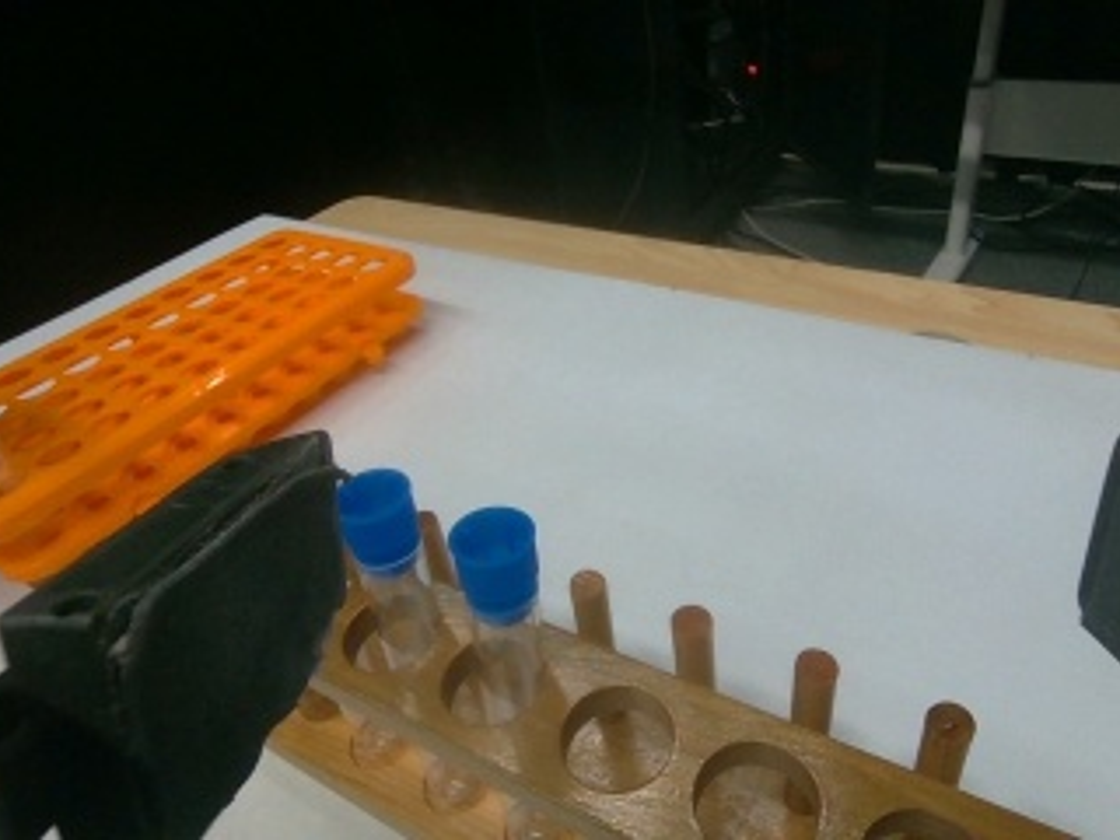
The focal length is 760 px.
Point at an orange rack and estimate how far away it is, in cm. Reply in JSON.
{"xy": [187, 376], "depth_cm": 35.8}
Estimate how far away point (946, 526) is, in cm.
29.5
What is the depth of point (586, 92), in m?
1.504
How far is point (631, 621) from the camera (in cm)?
27.6
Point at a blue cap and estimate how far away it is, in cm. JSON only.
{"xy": [491, 537], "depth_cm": 14.5}
